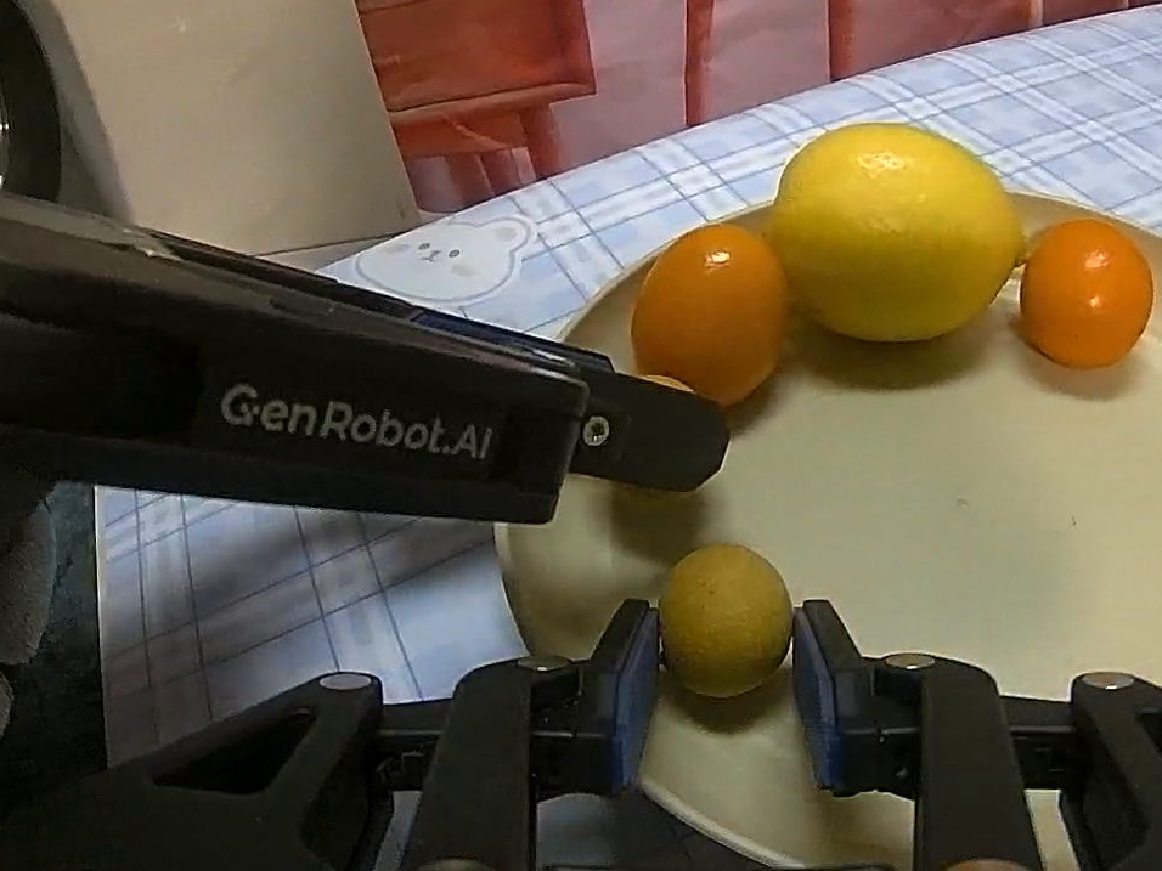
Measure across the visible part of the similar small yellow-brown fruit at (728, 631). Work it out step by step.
Real size ≈ 2.5 cm
Opposite edges: (719, 543), (735, 698)
Size in pixels = √((735 - 719)² + (698 - 543)²) = 156 px
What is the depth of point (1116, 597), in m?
0.177
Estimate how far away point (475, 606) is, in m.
0.200
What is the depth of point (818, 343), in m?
0.240
